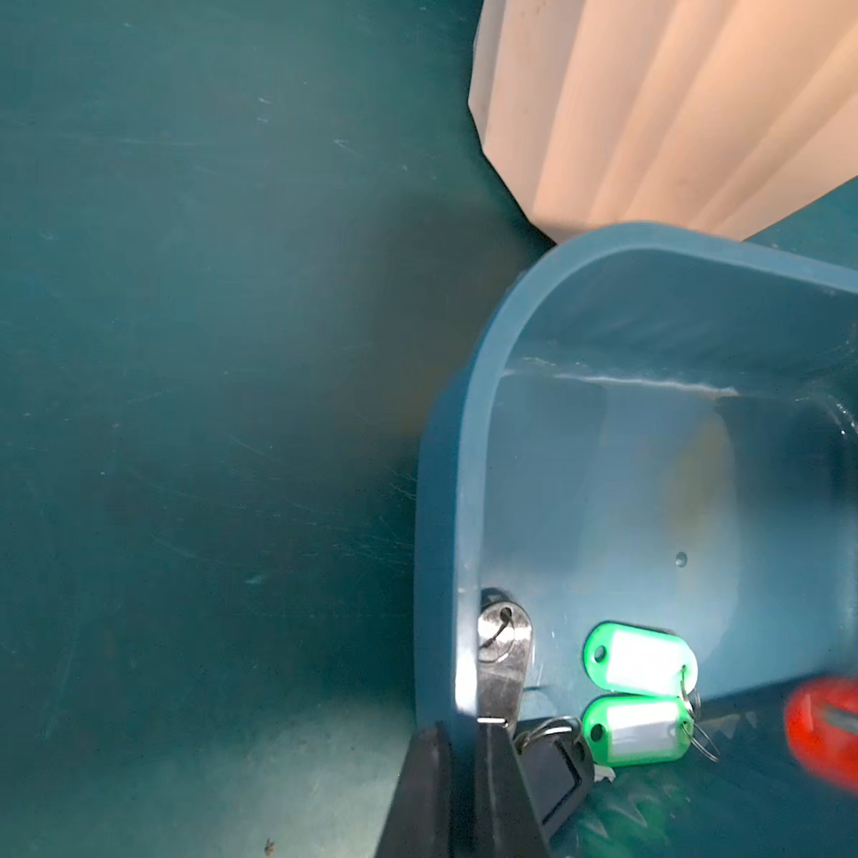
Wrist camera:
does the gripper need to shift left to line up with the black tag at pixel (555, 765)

No

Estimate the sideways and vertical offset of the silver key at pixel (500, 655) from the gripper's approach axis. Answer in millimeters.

12 right and 37 down

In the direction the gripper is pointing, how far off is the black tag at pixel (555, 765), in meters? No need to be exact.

0.04

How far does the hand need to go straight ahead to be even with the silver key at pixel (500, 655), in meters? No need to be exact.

0.05

